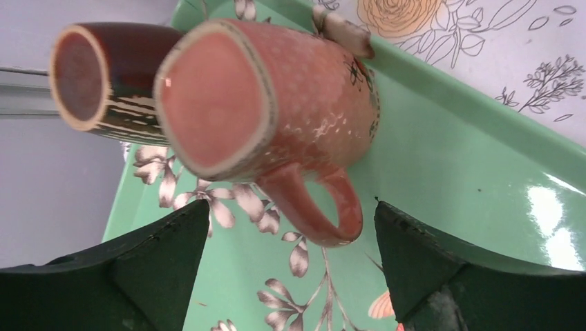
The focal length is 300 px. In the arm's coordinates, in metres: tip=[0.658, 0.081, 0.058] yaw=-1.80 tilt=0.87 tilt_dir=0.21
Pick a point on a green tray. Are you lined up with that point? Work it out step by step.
Green tray: pixel (464, 163)
Going straight down, the gripper lands at: (312, 195)
Error right in the image ≈ 0.077 m
Error up in the image ≈ 0.023 m
Image right, in the arm's axes = (cos(yaw), sin(yaw)) = (cos(-1.80), sin(-1.80)) = (-0.227, -0.974)
Image up, in the arm's axes = (-sin(yaw), cos(yaw)) = (0.974, -0.227)
Move = error right * image right + error up * image up = 0.077 * (-0.227, -0.974) + 0.023 * (0.974, -0.227) = (0.005, -0.080) m
Goal = tip + move = (0.658, 0.081) + (0.005, -0.080) = (0.663, 0.001) m
Distance to move = sqrt(0.005^2 + (-0.080)^2) = 0.080 m
Lined up (within 0.02 m)? 0.080 >= 0.02, so no
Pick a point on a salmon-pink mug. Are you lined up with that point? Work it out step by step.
Salmon-pink mug: pixel (265, 93)
Going straight down, the gripper lands at: (312, 195)
Error right in the image ≈ 0.024 m (as if seen from straight overhead; perspective puts the point's pixel left of the landing spot)
Error up in the image ≈ 0.047 m
Image right, in the arm's axes = (cos(yaw), sin(yaw)) = (cos(-1.80), sin(-1.80)) = (-0.227, -0.974)
Image up, in the arm's axes = (-sin(yaw), cos(yaw)) = (0.974, -0.227)
Move = error right * image right + error up * image up = 0.024 * (-0.227, -0.974) + 0.047 * (0.974, -0.227) = (0.040, -0.034) m
Goal = tip + move = (0.658, 0.081) + (0.040, -0.034) = (0.698, 0.047) m
Distance to move = sqrt(0.040^2 + (-0.034)^2) = 0.052 m
Lined up (within 0.02 m)? 0.052 >= 0.02, so no
